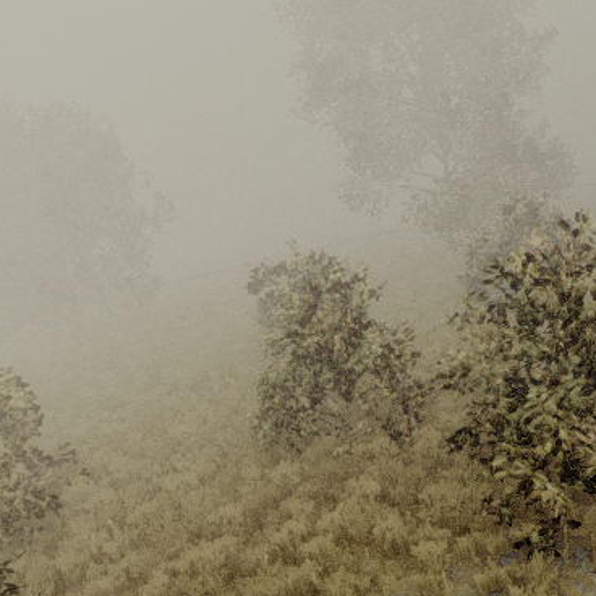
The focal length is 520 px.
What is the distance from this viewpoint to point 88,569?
7.92 meters

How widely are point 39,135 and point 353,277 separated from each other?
25.9m

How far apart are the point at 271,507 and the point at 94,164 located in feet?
82.8

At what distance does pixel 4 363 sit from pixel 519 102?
29.9m

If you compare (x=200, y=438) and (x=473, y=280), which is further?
(x=473, y=280)

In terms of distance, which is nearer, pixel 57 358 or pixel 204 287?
pixel 57 358

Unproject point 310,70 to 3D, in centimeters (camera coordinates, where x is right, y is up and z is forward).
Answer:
(74, 1168, 2935)

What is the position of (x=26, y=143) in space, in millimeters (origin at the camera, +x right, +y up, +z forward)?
(-14152, 7791, 29501)

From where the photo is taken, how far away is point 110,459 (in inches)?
460

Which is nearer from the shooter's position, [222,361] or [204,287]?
[222,361]

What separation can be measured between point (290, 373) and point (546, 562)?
588 cm

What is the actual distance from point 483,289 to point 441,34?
53.6 ft

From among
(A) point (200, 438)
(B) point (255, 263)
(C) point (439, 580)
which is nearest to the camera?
(C) point (439, 580)

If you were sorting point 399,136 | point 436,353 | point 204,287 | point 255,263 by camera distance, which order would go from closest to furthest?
point 436,353 → point 399,136 → point 204,287 → point 255,263

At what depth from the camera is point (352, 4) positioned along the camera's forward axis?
25848 mm

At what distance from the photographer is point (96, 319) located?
3263cm

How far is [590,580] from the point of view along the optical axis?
17.1ft

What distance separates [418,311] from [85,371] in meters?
13.2

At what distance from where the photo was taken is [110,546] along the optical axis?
26.8ft

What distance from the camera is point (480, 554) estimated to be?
20.3ft

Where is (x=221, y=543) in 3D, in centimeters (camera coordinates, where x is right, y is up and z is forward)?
(-108, -347, 693)

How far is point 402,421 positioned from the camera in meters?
9.27
